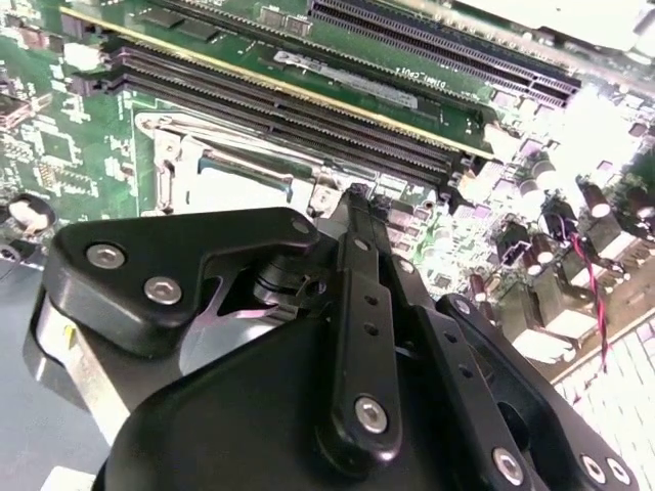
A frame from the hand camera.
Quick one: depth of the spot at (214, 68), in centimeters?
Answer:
15.1
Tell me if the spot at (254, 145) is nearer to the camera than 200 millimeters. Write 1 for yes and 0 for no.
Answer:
1
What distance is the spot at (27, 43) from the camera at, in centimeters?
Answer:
15.6
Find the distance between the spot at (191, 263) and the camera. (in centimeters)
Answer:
8.1
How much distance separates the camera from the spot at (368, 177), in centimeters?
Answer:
17.2
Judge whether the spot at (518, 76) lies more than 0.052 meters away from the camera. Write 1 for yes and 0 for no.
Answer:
1
